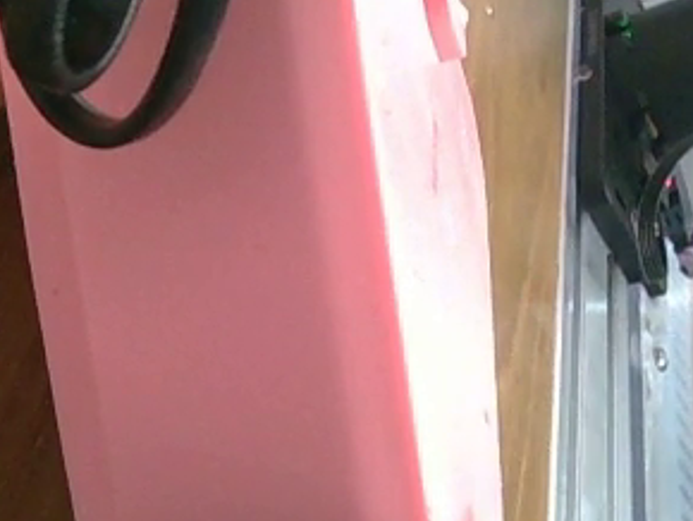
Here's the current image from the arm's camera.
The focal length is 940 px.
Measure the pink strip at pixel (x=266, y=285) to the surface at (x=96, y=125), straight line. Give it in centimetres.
It comes to 1.7 cm.
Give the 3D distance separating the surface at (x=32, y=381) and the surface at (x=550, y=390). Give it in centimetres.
About 18.4 cm apart.
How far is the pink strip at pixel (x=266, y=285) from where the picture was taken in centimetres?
Its depth is about 7.1 cm.
